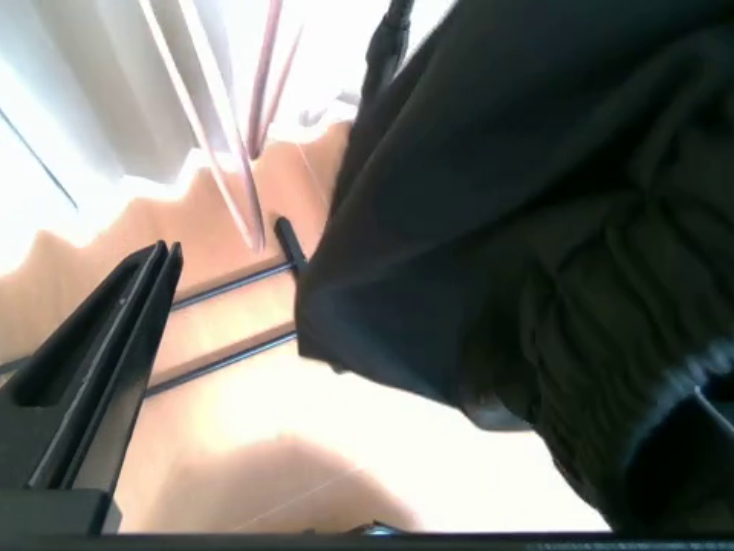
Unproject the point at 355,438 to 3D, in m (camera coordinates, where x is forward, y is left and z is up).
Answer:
(1.136, 0.028, -0.365)

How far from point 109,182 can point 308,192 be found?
0.48 meters

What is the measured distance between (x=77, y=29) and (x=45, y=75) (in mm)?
106

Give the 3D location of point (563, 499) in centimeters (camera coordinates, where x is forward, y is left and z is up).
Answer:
(118.5, -44.4, -51.0)

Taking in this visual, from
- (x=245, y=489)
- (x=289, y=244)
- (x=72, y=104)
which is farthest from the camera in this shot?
(x=289, y=244)

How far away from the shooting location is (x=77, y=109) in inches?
34.90

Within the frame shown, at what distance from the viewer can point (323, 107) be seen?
127.6 centimetres

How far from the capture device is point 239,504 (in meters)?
1.04

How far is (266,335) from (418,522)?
530 millimetres

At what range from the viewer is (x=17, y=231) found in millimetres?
1106

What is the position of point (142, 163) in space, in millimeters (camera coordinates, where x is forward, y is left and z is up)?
(1109, 511, 258)

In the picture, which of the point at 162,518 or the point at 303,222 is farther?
the point at 303,222

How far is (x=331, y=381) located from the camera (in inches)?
45.84

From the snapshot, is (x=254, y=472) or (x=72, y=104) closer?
(x=72, y=104)

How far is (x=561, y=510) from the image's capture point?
118.1cm

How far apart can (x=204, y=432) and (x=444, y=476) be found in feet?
1.78

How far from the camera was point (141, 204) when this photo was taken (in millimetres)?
1214

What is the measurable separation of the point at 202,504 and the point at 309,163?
34.11 inches

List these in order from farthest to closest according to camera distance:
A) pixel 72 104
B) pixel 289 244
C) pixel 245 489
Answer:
pixel 289 244
pixel 245 489
pixel 72 104

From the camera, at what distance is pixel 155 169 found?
113.0 centimetres

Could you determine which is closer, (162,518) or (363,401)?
(162,518)

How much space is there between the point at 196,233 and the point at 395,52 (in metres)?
0.87

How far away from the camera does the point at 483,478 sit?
46.02 inches
